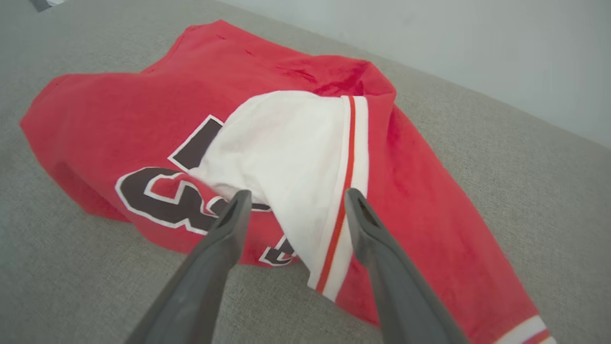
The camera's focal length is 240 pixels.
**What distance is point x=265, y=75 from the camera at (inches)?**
That's 8.5 in.

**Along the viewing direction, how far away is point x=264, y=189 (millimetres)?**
I'd say 138 mm.

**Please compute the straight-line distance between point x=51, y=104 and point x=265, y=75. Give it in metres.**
Somewhere around 0.168 m.

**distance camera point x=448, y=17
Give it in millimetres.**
Looks like 380 mm.

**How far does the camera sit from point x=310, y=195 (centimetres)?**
That's 13.4 cm.

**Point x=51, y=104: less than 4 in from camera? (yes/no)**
no

